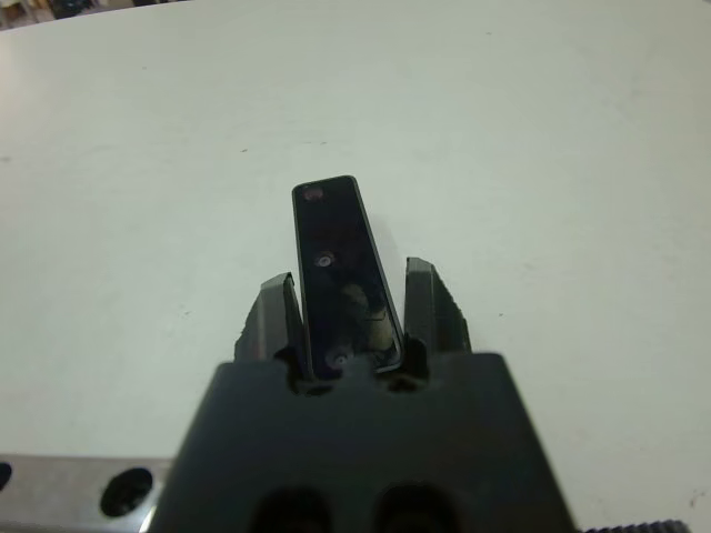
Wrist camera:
The spot at (401, 47) sits 25.6 centimetres from the camera.
The actual distance between the spot at (501, 191) and the spot at (401, 47) is close to 17.2 centimetres.
The distance separating the spot at (516, 228) and the spot at (524, 195) is roughly 2.3 centimetres.
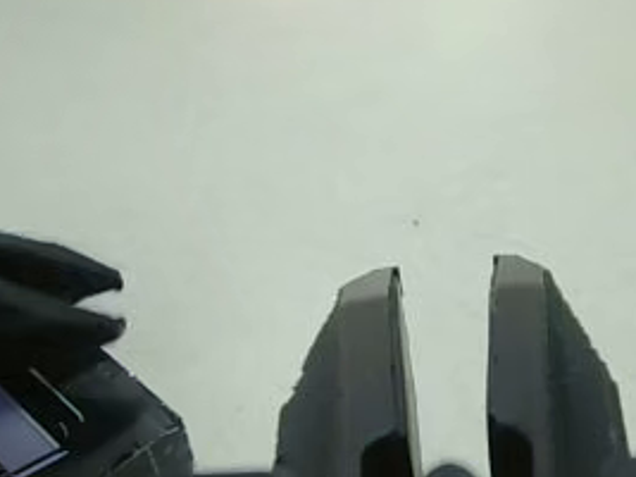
The spot at (277, 158) sits 34.3 centimetres from the camera.
The actual distance between the spot at (322, 82) and the spot at (277, 158) is close to 7.4 centimetres.
The distance separating the spot at (282, 289) and the spot at (577, 237) is roughly 13.4 centimetres.
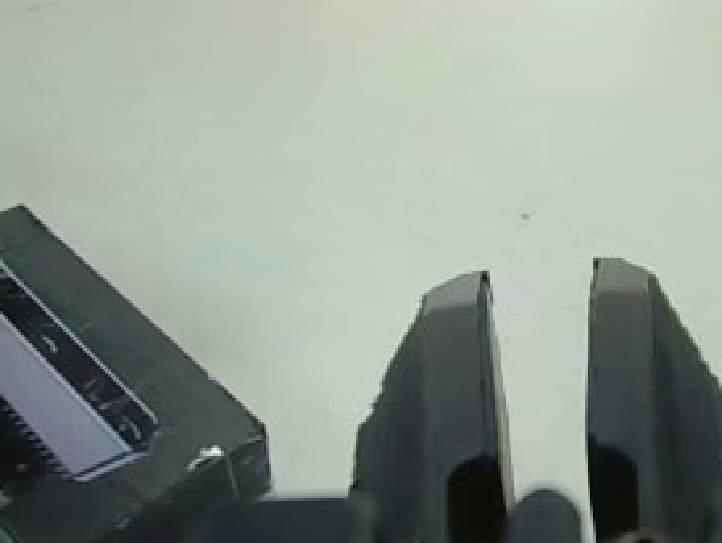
The spot at (264, 51) sits 38.6 centimetres from the camera.
The actual distance between the spot at (552, 72) and the spot at (557, 251) is close to 13.3 centimetres.
The distance separating the spot at (283, 196) and the spot at (264, 51) is roughly 10.4 centimetres.
